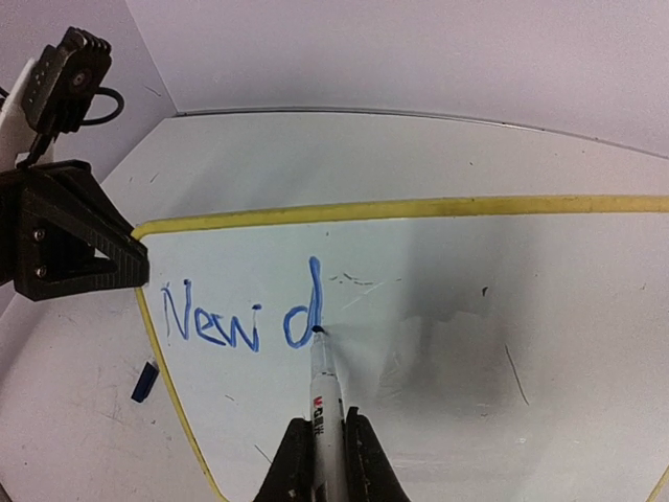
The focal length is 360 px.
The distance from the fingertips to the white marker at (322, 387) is 17mm.
